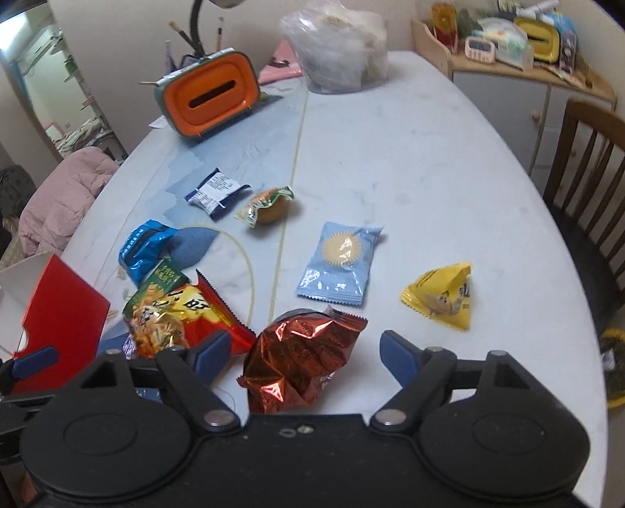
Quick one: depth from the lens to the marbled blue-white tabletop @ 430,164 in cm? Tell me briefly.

The depth is 32.4 centimetres.

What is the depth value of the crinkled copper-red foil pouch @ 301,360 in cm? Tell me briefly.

Somewhere near 15.0 centimetres.

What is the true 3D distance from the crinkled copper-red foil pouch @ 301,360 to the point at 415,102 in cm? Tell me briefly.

My estimate is 48.6 centimetres.

